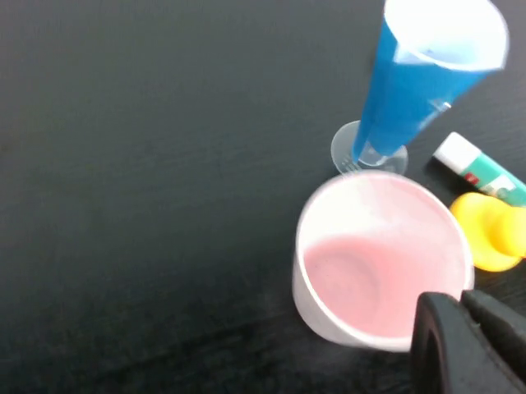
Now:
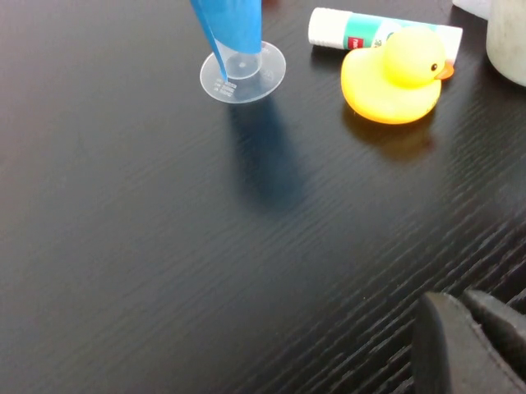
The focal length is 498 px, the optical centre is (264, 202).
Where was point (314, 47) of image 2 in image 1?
[433, 158]
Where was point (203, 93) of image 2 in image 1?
[331, 160]
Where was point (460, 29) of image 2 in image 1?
out of view
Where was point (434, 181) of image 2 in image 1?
hidden
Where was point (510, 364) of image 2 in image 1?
on the gripper
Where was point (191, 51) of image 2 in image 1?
[332, 111]
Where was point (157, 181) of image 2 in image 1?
[274, 232]
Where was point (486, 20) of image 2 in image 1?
out of view
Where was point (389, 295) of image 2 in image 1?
out of view
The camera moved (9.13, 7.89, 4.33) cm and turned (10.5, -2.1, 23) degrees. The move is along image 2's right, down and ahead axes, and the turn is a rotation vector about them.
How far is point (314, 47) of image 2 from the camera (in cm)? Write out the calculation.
In image 1: (433, 158)
Lens distortion: small
With the camera's turn undone = (433, 158) rotated by (-10.5, 2.1, -23) degrees = (438, 181)
Shift in y = 181 - 47 = 134 px
Pixels from centre = 181 - 202 = -21 px
Depth = (focal length · move down - pixels from centre · move ahead) / shift = (498 · 7.89 - (-21) · 4.33) / 134 = (3929.22 - (-90.93)) / 134 = 4020.15 / 134 = 30.0 cm
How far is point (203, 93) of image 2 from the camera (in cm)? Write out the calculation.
In image 1: (331, 160)
Lens distortion: small
With the camera's turn undone = (331, 160) rotated by (-10.5, 2.1, -23) degrees = (345, 223)
Shift in x = 345 - 203 = 142 px
Pixels from centre = 345 - 264 = 81 px
Depth = (focal length · move right - pixels from centre · move ahead) / shift = (498 · 9.13 - 81 · 4.33) / 142 = (4546.74 - 350.73) / 142 = 4196.01 / 142 = 29.5 cm
